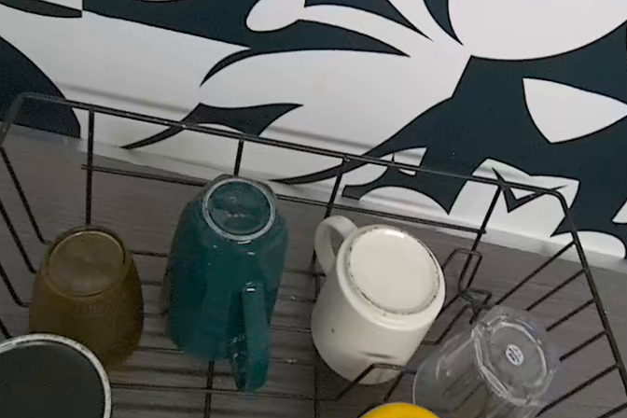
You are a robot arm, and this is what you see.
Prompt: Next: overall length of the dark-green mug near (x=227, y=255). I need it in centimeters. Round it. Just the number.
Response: 13

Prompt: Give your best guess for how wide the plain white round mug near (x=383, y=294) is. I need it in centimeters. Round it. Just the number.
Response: 9

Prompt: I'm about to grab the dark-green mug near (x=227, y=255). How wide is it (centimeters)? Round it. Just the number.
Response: 8

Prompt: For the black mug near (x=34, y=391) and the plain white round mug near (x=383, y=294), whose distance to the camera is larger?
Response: plain white round mug

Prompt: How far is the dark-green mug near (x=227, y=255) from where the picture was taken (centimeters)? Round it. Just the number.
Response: 39

